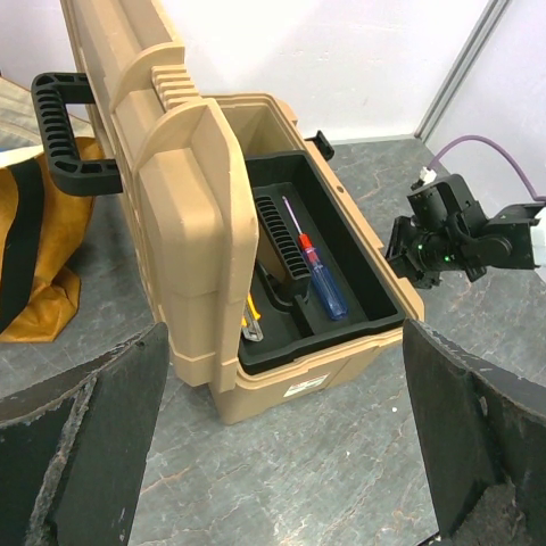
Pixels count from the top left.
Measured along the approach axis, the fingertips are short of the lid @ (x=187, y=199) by 3.3 inches.
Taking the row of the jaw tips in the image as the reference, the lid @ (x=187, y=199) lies above it.
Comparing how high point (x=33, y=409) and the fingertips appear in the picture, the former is lower.
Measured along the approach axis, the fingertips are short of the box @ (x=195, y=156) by 4.4 inches.
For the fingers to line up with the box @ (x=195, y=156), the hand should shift 1.8 inches left.
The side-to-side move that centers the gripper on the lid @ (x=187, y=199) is 1.9 inches left.
